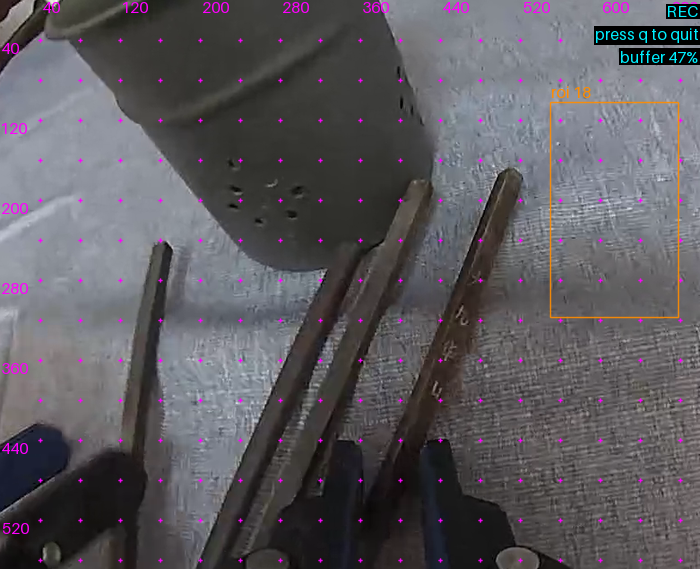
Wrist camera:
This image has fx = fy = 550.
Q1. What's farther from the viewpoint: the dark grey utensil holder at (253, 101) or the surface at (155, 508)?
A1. The surface at (155, 508)

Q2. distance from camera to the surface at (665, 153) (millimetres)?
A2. 146 millimetres

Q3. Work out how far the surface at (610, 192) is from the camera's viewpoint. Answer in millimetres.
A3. 146 millimetres

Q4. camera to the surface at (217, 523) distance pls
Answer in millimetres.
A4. 132 millimetres

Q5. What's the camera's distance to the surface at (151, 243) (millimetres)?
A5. 207 millimetres

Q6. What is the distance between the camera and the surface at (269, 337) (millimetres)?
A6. 162 millimetres

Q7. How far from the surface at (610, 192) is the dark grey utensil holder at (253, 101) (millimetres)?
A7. 102 millimetres

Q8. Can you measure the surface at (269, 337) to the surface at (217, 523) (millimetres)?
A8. 56 millimetres

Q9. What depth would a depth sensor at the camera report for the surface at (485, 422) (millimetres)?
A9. 126 millimetres

